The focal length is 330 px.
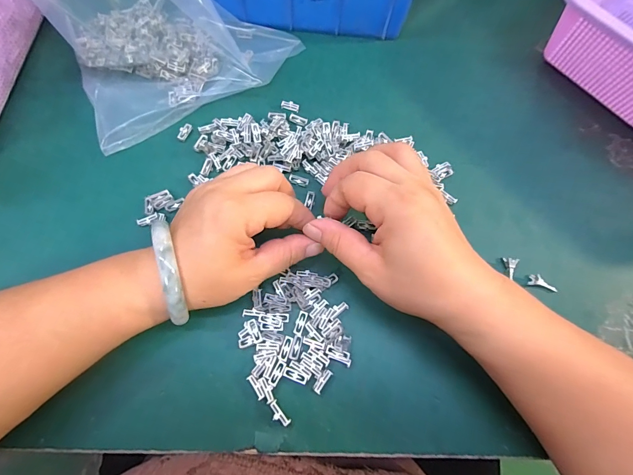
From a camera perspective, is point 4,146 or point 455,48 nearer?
point 4,146

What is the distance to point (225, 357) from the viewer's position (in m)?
0.236

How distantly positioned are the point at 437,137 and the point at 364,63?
0.341 feet

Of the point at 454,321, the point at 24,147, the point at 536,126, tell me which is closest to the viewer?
the point at 454,321

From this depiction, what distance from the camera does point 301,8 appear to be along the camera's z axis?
305 millimetres

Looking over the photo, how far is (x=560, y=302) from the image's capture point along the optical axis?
264mm

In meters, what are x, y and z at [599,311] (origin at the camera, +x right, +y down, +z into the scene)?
(0.209, 0.054, 0.265)

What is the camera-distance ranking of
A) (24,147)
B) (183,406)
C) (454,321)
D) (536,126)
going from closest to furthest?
(454,321) < (183,406) < (24,147) < (536,126)

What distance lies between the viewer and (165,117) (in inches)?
11.23

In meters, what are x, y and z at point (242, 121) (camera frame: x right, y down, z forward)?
(-0.065, -0.102, 0.280)

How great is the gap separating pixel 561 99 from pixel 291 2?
0.890 feet

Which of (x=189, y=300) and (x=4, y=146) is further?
(x=4, y=146)

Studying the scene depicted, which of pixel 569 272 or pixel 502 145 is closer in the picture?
pixel 569 272

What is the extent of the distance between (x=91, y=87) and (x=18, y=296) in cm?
20.2

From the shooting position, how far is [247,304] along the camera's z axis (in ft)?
0.794

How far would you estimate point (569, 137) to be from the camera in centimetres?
30.8

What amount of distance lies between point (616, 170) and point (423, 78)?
183 millimetres

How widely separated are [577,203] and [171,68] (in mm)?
377

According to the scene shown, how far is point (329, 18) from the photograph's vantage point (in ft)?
1.027

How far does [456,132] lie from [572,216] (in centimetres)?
11.5

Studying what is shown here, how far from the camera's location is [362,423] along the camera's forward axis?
23.1 cm

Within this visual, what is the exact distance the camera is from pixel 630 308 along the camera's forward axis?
0.265 m

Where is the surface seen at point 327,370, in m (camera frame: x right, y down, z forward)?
(0.006, 0.090, 0.234)
